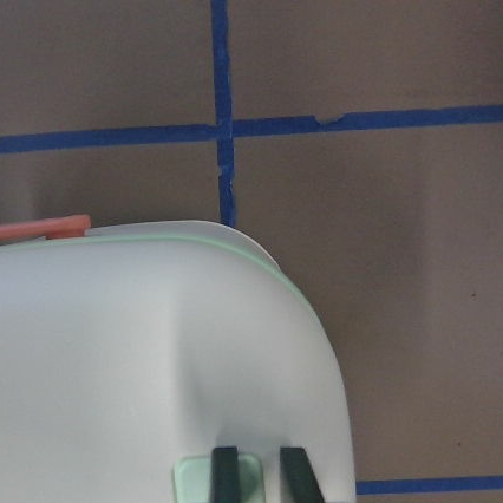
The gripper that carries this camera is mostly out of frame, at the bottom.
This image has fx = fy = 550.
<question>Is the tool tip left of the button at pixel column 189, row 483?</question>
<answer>no</answer>
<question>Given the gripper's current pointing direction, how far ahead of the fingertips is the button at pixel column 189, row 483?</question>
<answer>0.7 centimetres</answer>
